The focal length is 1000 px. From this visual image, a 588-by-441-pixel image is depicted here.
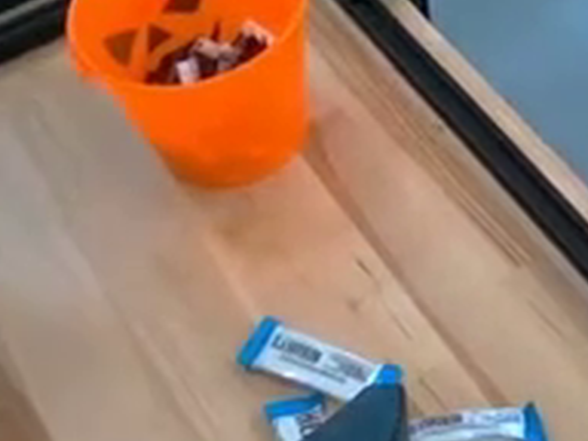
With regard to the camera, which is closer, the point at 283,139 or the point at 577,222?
the point at 577,222

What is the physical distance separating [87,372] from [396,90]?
0.286 m

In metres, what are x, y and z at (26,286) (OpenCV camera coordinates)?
(-0.168, 0.043, 0.674)

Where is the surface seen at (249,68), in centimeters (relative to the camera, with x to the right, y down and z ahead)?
(-2.3, -8.9, 59.9)

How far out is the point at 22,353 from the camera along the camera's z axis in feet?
2.112

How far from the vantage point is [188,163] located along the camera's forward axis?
2.210 feet

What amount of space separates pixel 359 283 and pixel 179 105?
153 mm

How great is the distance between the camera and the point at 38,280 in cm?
67.5

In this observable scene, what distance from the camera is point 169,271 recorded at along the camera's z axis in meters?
0.661

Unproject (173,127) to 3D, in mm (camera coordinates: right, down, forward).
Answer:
(-71, -57, 634)

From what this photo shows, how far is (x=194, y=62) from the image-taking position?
693 mm

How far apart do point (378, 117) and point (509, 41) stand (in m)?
1.302

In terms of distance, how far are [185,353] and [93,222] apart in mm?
128

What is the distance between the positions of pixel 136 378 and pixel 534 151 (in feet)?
0.960

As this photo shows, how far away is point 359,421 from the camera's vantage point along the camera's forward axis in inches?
3.66

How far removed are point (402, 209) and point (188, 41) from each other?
19.2cm

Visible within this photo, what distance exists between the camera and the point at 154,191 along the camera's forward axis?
2.303 feet

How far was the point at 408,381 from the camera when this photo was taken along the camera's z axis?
583 millimetres

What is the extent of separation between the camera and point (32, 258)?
0.686 metres
